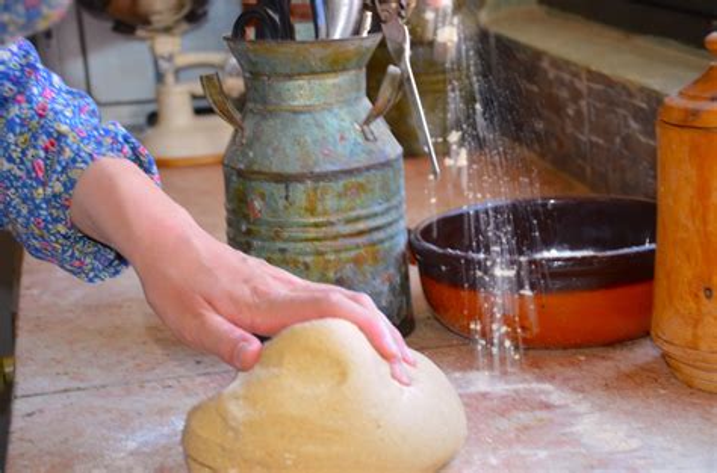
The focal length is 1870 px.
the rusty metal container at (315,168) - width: 0.14m
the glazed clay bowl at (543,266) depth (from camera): 1.43m
